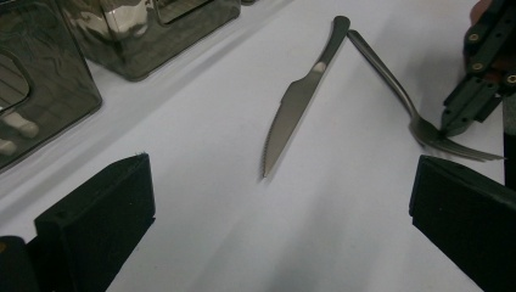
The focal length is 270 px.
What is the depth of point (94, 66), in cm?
21.3
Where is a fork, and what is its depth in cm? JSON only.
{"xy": [427, 135], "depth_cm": 19.5}
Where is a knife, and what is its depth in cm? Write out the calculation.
Pixel: (296, 99)
Edge pixels: (289, 88), (309, 99)
Size in the image = sqrt((309 - 289)**2 + (99 - 88)**2) = 23 px
Physical size ~ 1.9 cm
Depth = focal length * physical size / size in the image = 270 * 1.9 / 23 = 22.3 cm
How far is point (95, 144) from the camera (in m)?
0.167
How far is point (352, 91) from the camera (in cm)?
22.1
